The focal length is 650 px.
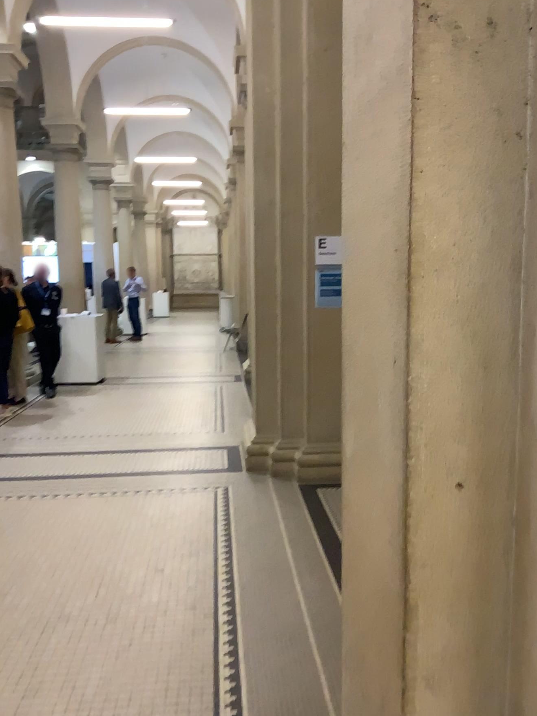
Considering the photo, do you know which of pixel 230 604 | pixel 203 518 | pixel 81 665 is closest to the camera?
pixel 81 665

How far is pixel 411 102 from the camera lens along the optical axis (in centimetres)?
99

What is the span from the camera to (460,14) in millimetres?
975

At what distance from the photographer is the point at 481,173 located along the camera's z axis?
101 cm

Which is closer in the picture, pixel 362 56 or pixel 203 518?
pixel 362 56

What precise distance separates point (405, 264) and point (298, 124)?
4.09 meters

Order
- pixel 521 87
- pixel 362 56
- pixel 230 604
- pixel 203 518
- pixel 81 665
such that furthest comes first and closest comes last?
pixel 203 518
pixel 230 604
pixel 81 665
pixel 362 56
pixel 521 87

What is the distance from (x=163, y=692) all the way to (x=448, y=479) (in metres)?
1.83

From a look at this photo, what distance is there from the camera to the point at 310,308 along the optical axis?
4810 millimetres

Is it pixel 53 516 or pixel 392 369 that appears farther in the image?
pixel 53 516

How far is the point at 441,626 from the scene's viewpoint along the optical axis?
110 centimetres

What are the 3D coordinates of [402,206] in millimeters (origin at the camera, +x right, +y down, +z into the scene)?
(211, -238, 1025)

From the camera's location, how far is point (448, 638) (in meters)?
1.10

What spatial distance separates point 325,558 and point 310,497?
0.98 meters

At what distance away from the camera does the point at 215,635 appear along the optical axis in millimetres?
2798

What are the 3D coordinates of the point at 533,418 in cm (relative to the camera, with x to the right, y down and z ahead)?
(41, 9, 100)

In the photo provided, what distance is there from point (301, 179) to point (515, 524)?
398cm

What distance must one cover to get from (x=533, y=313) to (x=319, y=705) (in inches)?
73.4

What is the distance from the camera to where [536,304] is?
0.98 m

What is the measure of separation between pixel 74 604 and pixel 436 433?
8.39 ft

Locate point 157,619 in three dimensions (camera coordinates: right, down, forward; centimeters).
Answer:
(-49, 117, 293)

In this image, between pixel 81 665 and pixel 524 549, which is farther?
pixel 81 665

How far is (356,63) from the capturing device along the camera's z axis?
135cm
